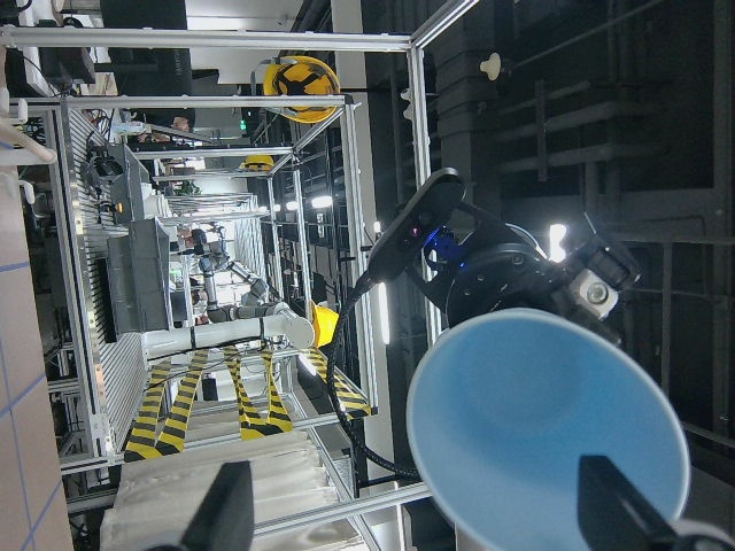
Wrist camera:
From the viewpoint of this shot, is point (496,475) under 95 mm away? no
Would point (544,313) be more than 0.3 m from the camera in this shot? no
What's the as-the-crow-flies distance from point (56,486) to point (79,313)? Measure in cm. 65.8
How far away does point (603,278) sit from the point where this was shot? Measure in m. 0.229
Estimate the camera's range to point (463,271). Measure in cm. 30.7
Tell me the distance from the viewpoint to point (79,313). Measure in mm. 1655
